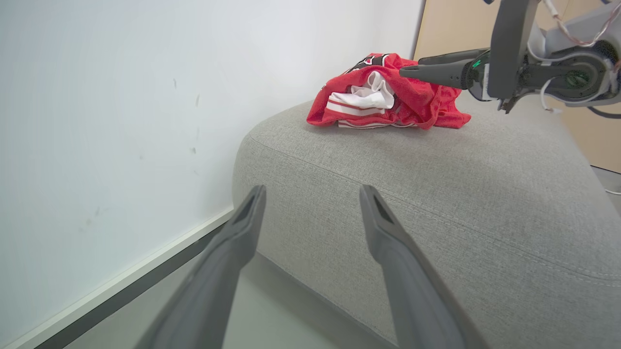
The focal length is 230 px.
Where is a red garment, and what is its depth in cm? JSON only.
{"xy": [423, 108], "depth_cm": 32.0}
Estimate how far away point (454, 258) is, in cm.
23.9
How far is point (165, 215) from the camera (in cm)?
45.6
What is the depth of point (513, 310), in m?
0.218
